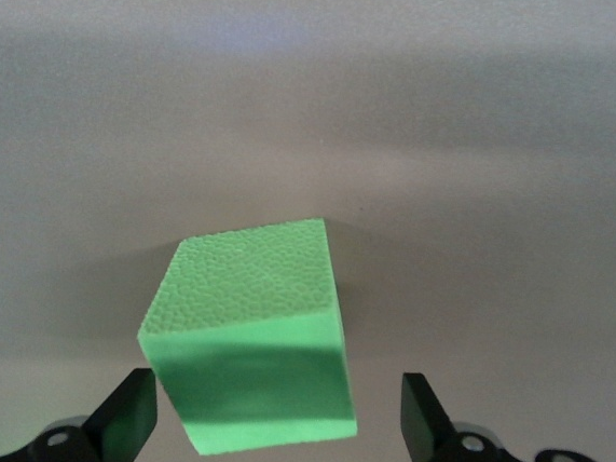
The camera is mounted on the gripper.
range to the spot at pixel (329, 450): 25 cm
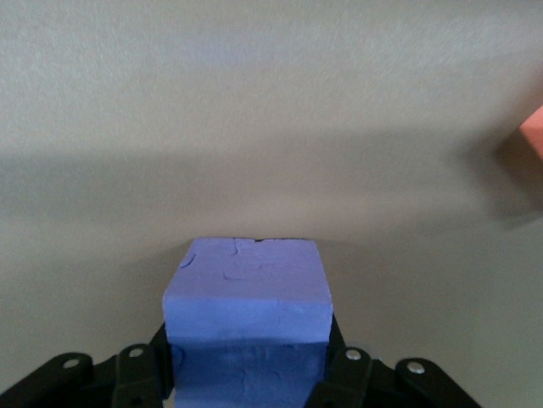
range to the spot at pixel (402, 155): 16 cm
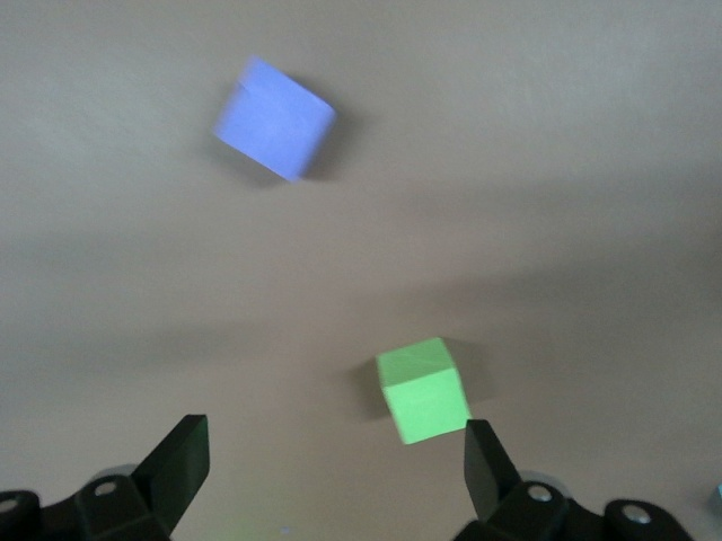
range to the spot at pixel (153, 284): 38 cm
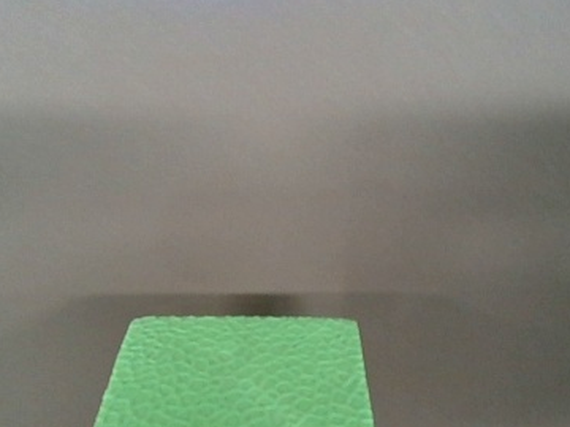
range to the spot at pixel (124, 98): 18 cm
